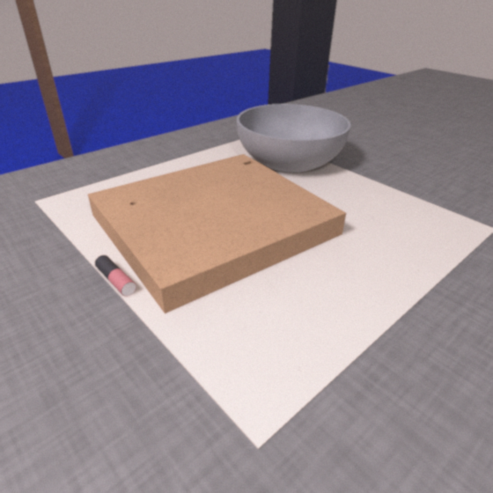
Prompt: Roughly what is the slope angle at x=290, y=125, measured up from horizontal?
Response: about 62°

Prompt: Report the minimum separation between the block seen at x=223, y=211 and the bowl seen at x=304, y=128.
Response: about 1.0 cm

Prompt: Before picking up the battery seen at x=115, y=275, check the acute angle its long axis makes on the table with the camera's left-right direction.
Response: about 47°

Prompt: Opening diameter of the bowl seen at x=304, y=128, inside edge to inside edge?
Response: about 15.0 cm

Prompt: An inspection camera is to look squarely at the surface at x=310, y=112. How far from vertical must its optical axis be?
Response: about 86°

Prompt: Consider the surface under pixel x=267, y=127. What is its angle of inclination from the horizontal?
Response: about 61°

